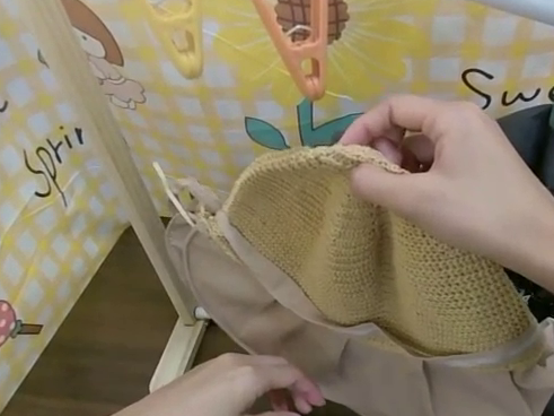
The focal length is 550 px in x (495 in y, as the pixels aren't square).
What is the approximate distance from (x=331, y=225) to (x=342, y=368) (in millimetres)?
164

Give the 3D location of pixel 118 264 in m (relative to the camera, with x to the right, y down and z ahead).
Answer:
(-0.198, 0.081, 0.710)

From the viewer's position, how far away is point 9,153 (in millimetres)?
553

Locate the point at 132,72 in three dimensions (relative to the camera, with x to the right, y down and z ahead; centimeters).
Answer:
(-12.9, -13.5, 53.9)

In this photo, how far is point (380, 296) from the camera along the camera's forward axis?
0.347 meters

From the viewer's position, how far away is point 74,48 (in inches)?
15.24

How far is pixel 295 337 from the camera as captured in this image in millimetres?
418

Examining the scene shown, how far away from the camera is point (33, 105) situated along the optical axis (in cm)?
61.1

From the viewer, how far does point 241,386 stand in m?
0.334

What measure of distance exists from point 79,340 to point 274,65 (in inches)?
15.10

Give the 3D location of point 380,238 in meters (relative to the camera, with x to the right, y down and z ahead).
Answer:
(0.060, 0.020, 0.314)

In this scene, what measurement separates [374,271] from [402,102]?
12.2 centimetres

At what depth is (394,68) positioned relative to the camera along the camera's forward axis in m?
0.481

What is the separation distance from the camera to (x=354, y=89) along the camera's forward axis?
50.7 centimetres

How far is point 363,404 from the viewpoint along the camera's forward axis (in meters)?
0.412
